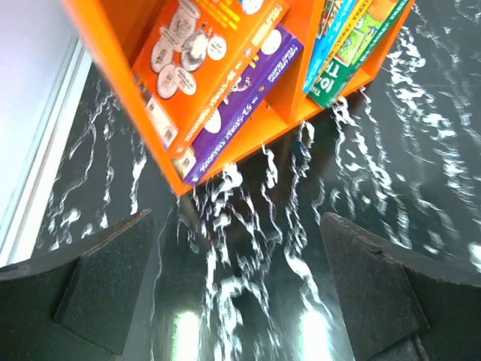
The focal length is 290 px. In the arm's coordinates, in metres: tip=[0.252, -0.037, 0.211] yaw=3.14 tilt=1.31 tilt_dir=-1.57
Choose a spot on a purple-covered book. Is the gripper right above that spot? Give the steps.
Purple-covered book: pixel (281, 48)
Going straight down, the gripper lands at: (241, 277)
Error right in the picture: about 0.038 m
Error up in the picture: about 0.187 m
Picture right, in the arm's axes = (cos(yaw), sin(yaw)) = (cos(3.14), sin(3.14)) = (-1.000, 0.002)
Picture up, in the arm's axes = (-sin(yaw), cos(yaw)) = (-0.002, -1.000)
Move = error right * picture right + error up * picture up = 0.038 * (-1.000, 0.002) + 0.187 * (-0.002, -1.000) = (-0.038, -0.187) m
Goal = tip + move = (0.252, -0.037) + (-0.038, -0.187) = (0.214, -0.224) m
Distance to move = sqrt((-0.038)^2 + (-0.187)^2) = 0.191 m
Lined up (within 0.02 m)? 0.191 >= 0.02, so no
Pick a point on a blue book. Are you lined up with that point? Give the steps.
Blue book: pixel (323, 44)
Going straight down, the gripper lands at: (241, 277)
Error right in the picture: about 0.090 m
Error up in the picture: about 0.230 m
Picture right, in the arm's axes = (cos(yaw), sin(yaw)) = (cos(3.14), sin(3.14)) = (-1.000, 0.002)
Picture up, in the arm's axes = (-sin(yaw), cos(yaw)) = (-0.002, -1.000)
Move = error right * picture right + error up * picture up = 0.090 * (-1.000, 0.002) + 0.230 * (-0.002, -1.000) = (-0.090, -0.230) m
Goal = tip + move = (0.252, -0.037) + (-0.090, -0.230) = (0.162, -0.267) m
Distance to move = sqrt((-0.090)^2 + (-0.230)^2) = 0.247 m
Lined up (within 0.02 m)? 0.247 >= 0.02, so no
